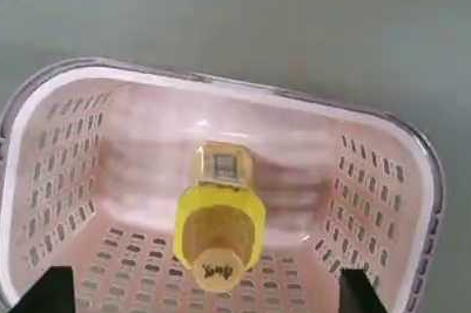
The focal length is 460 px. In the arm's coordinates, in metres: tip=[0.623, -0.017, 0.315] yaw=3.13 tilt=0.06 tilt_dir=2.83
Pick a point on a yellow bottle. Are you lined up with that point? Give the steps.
Yellow bottle: pixel (221, 219)
Spot straight below the gripper: (213, 133)
Offset right in the image: about 0.005 m
Offset up in the image: about -0.027 m
Image right, in the arm's axes = (cos(yaw), sin(yaw)) = (cos(3.13), sin(3.13)) = (-1.000, 0.012)
Image up, in the arm's axes = (-sin(yaw), cos(yaw)) = (-0.012, -1.000)
Move = offset right * image right + offset up * image up = 0.005 * (-1.000, 0.012) + (-0.027) * (-0.012, -1.000) = (-0.005, 0.027) m
New position = tip + move = (0.623, -0.017) + (-0.005, 0.027) = (0.618, 0.010) m
Length of the move = sqrt((-0.005)^2 + 0.027^2) = 0.027 m
Lined up (within 0.02 m)? 0.027 >= 0.02, so no
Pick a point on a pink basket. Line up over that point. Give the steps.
Pink basket: pixel (132, 307)
Spot straight below the gripper: (213, 133)
Offset right in the image: about -0.065 m
Offset up in the image: about -0.118 m
Image right, in the arm's axes = (cos(yaw), sin(yaw)) = (cos(3.13), sin(3.13)) = (-1.000, 0.012)
Image up, in the arm's axes = (-sin(yaw), cos(yaw)) = (-0.012, -1.000)
Move = offset right * image right + offset up * image up = -0.065 * (-1.000, 0.012) + (-0.118) * (-0.012, -1.000) = (0.066, 0.117) m
New position = tip + move = (0.623, -0.017) + (0.066, 0.117) = (0.689, 0.100) m
Length of the move = sqrt(0.066^2 + 0.117^2) = 0.134 m
Lined up to begin with (within 0.02 m)? 0.134 >= 0.02, so no
